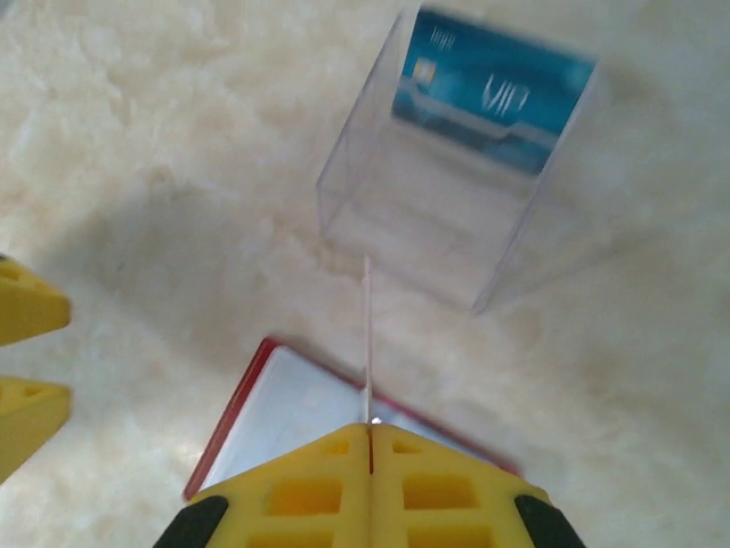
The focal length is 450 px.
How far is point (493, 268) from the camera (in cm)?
25.6
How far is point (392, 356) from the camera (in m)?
0.255
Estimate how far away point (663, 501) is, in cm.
21.9
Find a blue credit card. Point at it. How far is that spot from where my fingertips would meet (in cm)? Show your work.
Where the fingertips would meet: pixel (368, 448), depth ≈ 9.3 cm
Blue credit card: pixel (491, 90), depth ≈ 21.9 cm
Forward = object depth - fingertip depth = 21.9 - 9.3 = 12.6 cm
Right of the fingertips ≈ 6.1 cm
Down from the fingertips ≈ -12.8 cm
Distance = √(forward² + right² + down²) = √(12.6² + 6.1² + (-12.8)²) = 19.0 cm
